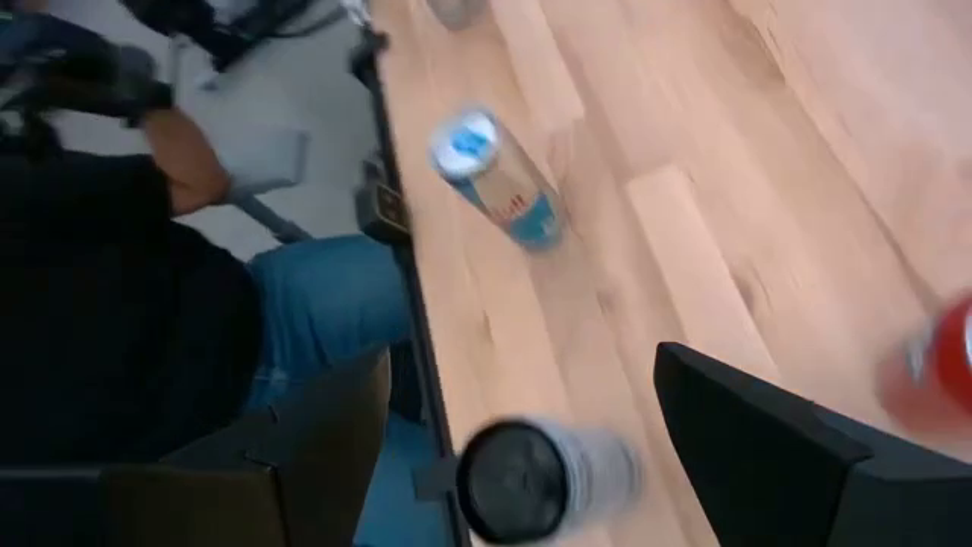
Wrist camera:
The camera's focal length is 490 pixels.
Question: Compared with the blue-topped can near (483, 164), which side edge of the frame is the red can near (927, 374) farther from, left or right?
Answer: left

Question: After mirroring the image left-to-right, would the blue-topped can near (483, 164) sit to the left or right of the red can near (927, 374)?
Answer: right

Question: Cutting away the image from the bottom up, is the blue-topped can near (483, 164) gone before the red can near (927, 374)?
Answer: no

